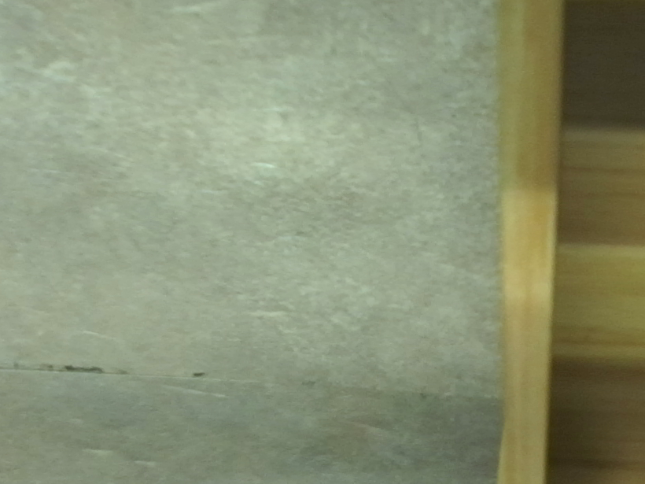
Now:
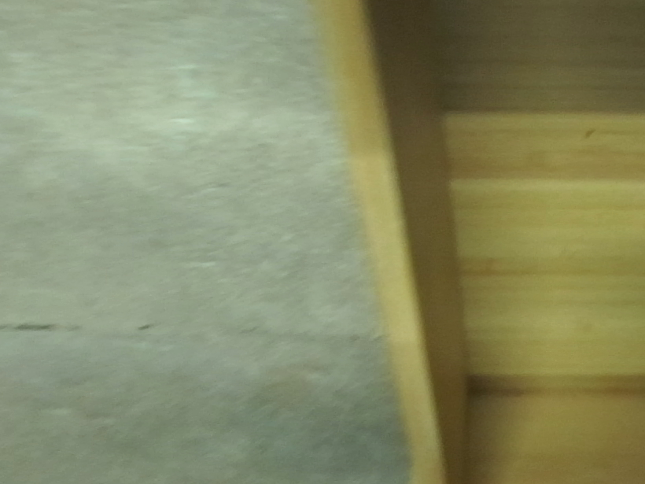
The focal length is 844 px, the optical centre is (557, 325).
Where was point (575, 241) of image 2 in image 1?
out of view
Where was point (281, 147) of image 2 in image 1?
[371, 197]
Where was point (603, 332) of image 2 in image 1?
out of view
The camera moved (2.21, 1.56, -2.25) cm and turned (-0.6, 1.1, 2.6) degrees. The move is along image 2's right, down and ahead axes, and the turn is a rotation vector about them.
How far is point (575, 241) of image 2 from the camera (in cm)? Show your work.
Same point in image 1: out of view, so can't triangulate
Estimated depth ≈ 22.0 cm
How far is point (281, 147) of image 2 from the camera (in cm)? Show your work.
Same point in image 1: (371, 197)
Lens distortion: small
Without the rotation = (371, 197) rotated by (0.6, -1.1, -2.6) degrees = (348, 196)
Disparity in x = 348 - 281 = 67 px
Pixels from centre = 348 - 557 = -209 px
Depth = (focal length · move right - pixels from centre · move ahead) / disparity = (844 · 2.21 - (-209) · (-2.25)) / 67 = (1865.24 - 470.25) / 67 = 1394.99 / 67 = 20.8 cm
